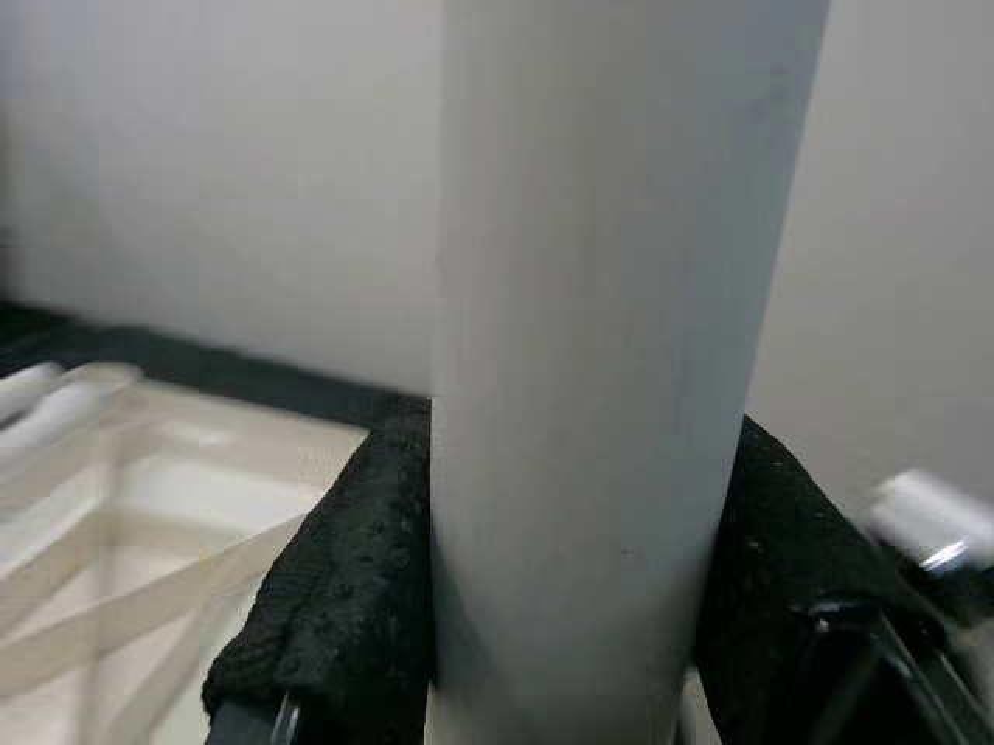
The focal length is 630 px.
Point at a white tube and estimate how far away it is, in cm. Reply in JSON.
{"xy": [618, 135], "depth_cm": 5.2}
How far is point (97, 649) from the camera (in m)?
0.332
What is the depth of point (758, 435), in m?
0.074
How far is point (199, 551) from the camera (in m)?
0.426
